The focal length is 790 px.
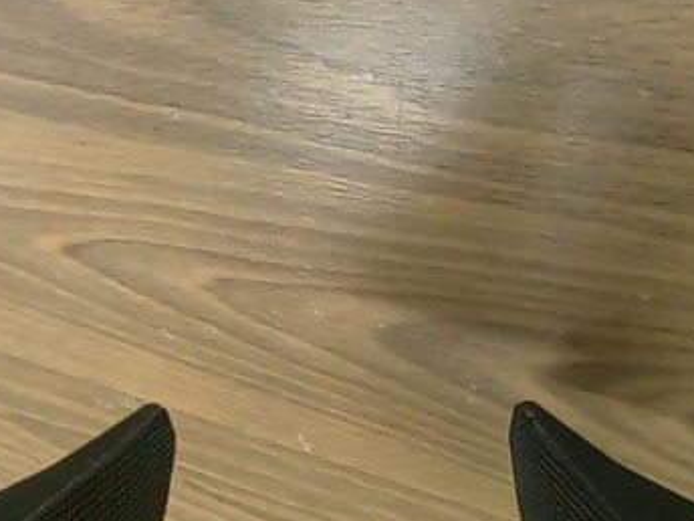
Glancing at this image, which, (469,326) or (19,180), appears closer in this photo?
(469,326)

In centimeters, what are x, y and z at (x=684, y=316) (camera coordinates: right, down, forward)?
(6.0, 1.0, 13.9)

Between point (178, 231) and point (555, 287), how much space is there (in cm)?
8.8

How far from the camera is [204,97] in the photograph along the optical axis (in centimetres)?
16.6

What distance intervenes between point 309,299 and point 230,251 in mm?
21

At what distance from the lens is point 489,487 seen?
7.07 inches

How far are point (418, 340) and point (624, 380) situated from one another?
0.141ft

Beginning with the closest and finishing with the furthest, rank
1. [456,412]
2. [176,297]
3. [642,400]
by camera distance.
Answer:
[642,400]
[456,412]
[176,297]

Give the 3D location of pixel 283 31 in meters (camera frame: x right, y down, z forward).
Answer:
(-0.012, -0.042, 0.151)

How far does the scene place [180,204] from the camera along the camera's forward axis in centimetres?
18.3

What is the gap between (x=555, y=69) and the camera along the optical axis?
131 mm

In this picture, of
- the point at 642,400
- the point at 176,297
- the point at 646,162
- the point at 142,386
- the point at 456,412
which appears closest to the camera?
the point at 646,162

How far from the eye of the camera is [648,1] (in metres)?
0.120

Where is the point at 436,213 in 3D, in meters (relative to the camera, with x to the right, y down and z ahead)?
(0.017, -0.009, 0.153)

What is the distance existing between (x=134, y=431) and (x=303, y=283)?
0.059 metres

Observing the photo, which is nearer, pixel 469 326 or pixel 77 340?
pixel 469 326

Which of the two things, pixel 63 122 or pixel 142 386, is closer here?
pixel 63 122

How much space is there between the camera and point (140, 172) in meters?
0.184

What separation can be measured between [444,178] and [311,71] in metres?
0.032

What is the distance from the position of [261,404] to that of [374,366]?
0.129 ft

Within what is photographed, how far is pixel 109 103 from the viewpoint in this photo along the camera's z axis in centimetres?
17.9

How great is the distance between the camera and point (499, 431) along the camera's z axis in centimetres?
17.1

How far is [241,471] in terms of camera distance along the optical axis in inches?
8.67
